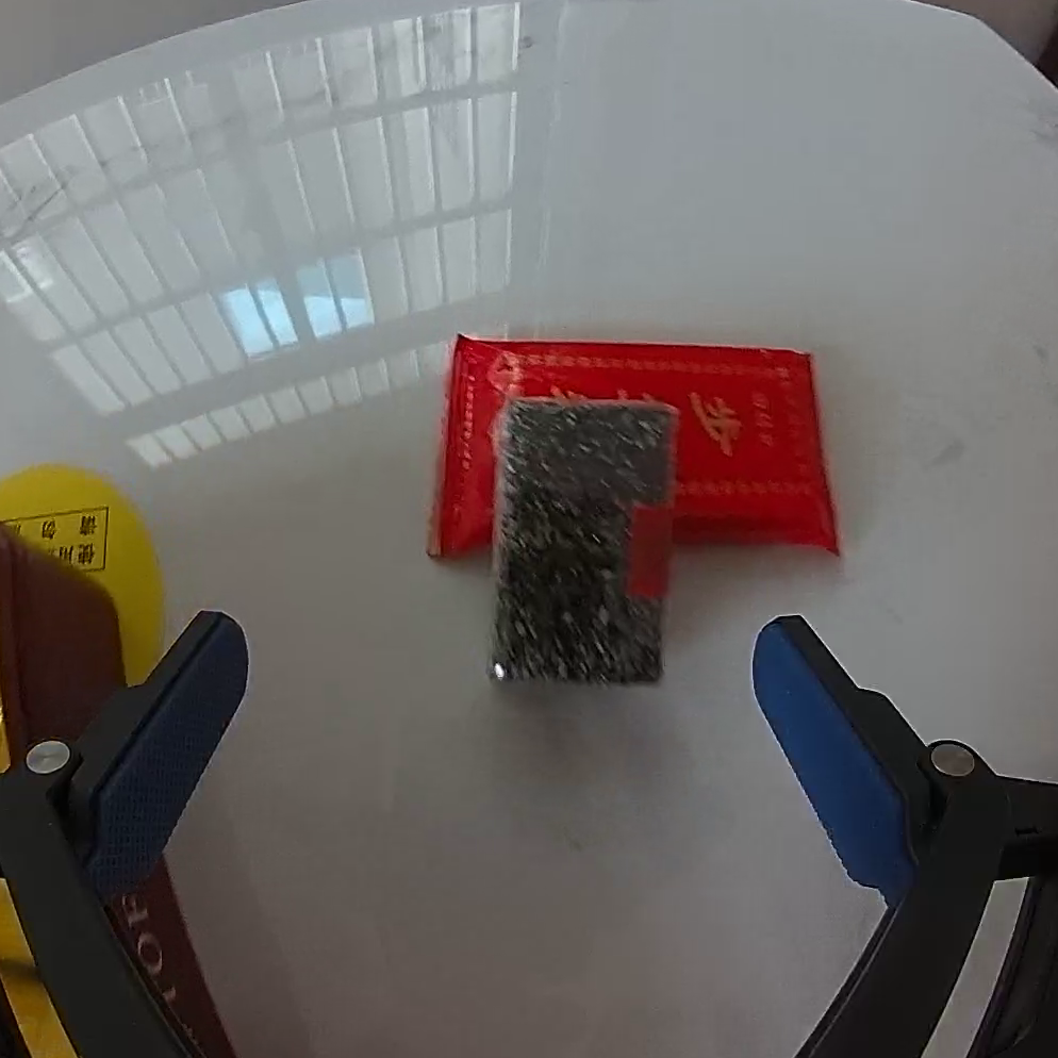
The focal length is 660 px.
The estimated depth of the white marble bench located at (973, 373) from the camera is 19.2 cm.
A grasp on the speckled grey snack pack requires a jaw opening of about 3.5 cm.
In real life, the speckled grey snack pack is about 5.6 cm long.
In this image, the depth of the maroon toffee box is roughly 11.8 cm.
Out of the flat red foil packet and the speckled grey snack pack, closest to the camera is the speckled grey snack pack.
